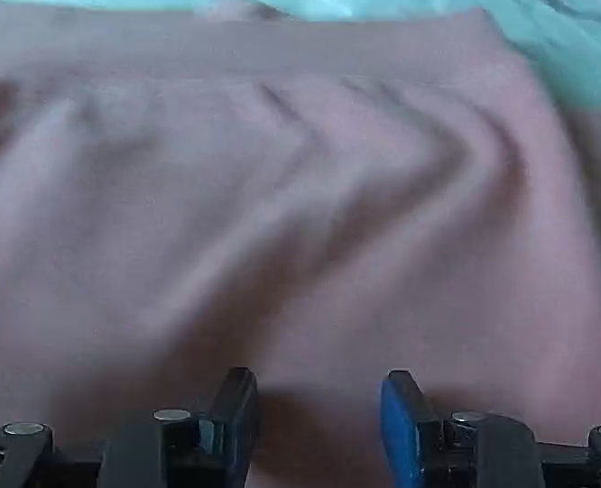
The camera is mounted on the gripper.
the depth at the point at <57, 221>? Report lengths in centimeters. Leave out the unit. Answer: 21.3
the depth at the point at <567, 268>? Report lengths in centimeters. Leave out the unit. Answer: 19.8
the depth at the point at <493, 224>? Report lengths in centimeters. Leave out the unit. Answer: 21.1
the depth at the point at <247, 249>? Report lengths in centimeters. Leave out the unit. Answer: 20.5
